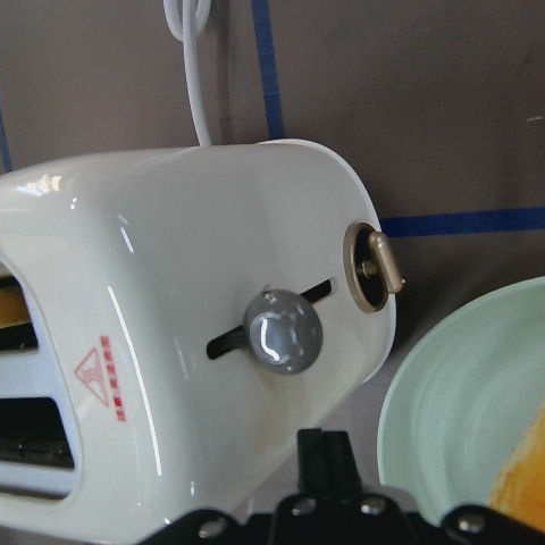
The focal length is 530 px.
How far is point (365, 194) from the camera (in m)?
0.24
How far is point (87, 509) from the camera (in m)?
0.17
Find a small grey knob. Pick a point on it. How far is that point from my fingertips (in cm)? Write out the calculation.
Where the fingertips would meet: at (322, 462), depth ≈ 16.0 cm
Small grey knob: at (282, 332), depth ≈ 14.3 cm
Forward = object depth - fingertip depth = 14.3 - 16.0 = -1.7 cm
Right of the fingertips ≈ -1.2 cm
Down from the fingertips ≈ -4.2 cm
Straight-line distance = √(forward² + right² + down²) = √((-1.7)² + (-1.2)² + (-4.2)²) = 4.7 cm
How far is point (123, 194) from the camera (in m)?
0.14
